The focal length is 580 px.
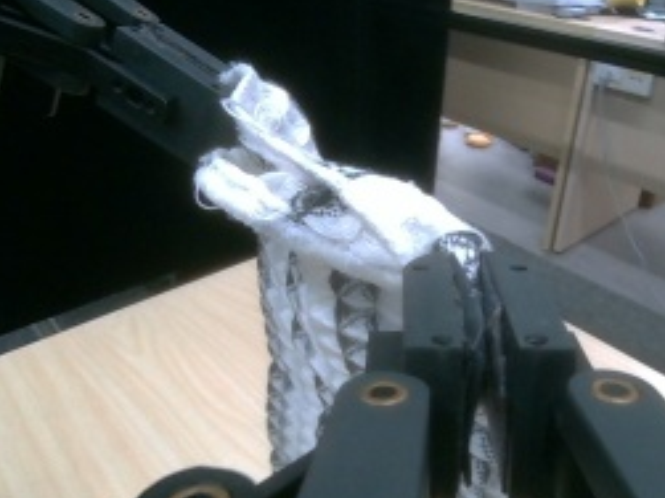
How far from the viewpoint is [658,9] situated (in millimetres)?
1810

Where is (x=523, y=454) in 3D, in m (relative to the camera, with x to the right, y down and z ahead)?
(0.026, 0.028, 0.075)

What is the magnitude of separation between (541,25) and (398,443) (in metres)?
1.73

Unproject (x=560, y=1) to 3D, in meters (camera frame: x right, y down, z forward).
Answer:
(0.663, -0.722, 1.608)

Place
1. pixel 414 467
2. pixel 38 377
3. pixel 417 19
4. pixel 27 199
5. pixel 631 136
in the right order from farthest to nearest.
pixel 631 136, pixel 417 19, pixel 27 199, pixel 38 377, pixel 414 467

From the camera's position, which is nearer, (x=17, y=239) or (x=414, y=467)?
(x=414, y=467)

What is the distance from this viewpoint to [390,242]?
108 millimetres

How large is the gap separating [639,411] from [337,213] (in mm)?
74

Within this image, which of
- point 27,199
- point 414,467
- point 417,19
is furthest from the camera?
point 417,19

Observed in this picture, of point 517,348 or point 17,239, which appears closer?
point 517,348

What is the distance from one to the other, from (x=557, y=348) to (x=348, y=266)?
0.163 ft

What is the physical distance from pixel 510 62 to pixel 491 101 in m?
0.15

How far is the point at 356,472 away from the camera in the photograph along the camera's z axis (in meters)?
0.06

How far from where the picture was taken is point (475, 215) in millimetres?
2108

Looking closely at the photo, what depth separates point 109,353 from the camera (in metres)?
0.57

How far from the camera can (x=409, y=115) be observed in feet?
5.05

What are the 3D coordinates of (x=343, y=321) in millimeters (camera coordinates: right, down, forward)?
(3, 16, 127)

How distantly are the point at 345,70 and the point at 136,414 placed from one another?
106.5 cm

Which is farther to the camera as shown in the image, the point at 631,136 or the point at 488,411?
the point at 631,136

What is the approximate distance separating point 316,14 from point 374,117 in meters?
0.35

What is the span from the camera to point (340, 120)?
1445mm

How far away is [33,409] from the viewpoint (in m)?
0.52

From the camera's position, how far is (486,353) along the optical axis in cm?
8.8
